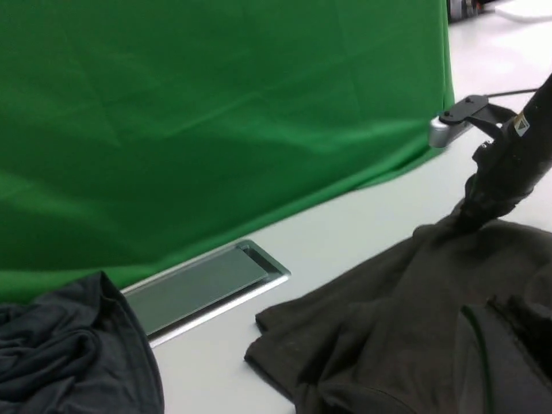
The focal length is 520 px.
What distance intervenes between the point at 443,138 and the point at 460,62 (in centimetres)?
85.7

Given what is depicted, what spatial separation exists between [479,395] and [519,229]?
0.52 metres

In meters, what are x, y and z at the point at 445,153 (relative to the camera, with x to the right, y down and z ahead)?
(0.280, -0.089, 0.847)

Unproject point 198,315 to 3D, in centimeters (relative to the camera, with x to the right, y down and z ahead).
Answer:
(-8.6, 12.1, 58.3)

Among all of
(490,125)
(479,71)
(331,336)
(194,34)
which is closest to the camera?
(331,336)

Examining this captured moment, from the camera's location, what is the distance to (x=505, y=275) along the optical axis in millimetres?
494

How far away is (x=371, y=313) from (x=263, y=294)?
157mm

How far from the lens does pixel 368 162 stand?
0.80 metres

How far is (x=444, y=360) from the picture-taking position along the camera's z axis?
17.27 inches

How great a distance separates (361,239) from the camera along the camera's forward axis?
662 mm

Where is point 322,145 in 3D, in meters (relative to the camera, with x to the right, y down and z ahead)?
(0.066, -0.089, 0.742)

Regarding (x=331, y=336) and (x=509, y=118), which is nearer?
(x=331, y=336)

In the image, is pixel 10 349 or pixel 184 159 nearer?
pixel 10 349

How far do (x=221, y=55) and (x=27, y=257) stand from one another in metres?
0.32

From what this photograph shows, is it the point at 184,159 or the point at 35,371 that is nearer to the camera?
the point at 35,371

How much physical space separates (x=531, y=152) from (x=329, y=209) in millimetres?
306

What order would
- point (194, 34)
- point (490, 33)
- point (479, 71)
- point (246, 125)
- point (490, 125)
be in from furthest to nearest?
1. point (490, 33)
2. point (479, 71)
3. point (246, 125)
4. point (194, 34)
5. point (490, 125)

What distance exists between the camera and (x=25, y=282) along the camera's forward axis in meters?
0.60

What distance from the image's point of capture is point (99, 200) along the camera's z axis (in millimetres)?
615

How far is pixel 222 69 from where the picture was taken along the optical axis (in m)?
0.63

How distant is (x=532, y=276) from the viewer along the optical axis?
1.576 ft

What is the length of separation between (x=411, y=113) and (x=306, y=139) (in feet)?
0.64

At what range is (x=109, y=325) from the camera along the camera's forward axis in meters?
0.57
